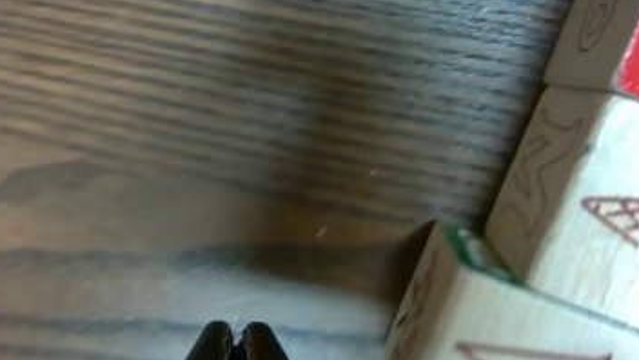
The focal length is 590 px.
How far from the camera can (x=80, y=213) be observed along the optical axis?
0.124 meters

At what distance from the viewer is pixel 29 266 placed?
127 mm

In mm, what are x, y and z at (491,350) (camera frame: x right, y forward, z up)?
(25, 95, -25)

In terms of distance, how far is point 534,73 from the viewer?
0.114 meters

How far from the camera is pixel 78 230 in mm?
125

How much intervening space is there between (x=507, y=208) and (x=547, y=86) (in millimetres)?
24

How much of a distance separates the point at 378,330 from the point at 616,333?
0.046m

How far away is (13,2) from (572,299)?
0.117m

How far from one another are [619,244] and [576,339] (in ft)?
0.050

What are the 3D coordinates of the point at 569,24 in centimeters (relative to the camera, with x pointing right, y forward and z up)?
(4.4, 11.0, 2.8)

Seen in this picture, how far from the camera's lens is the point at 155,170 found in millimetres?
121

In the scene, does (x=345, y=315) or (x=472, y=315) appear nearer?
(x=472, y=315)

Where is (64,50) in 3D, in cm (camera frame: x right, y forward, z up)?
(-5.4, 11.7, 2.8)

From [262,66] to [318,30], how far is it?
1.3 centimetres

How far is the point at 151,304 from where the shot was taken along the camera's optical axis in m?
0.127

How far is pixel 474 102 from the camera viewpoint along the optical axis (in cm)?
11.6

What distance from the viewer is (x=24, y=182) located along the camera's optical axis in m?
0.123

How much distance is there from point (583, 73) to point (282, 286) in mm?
68

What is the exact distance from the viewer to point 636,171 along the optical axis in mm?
87

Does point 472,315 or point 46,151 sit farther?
point 46,151

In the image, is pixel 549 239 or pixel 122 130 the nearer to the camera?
pixel 549 239
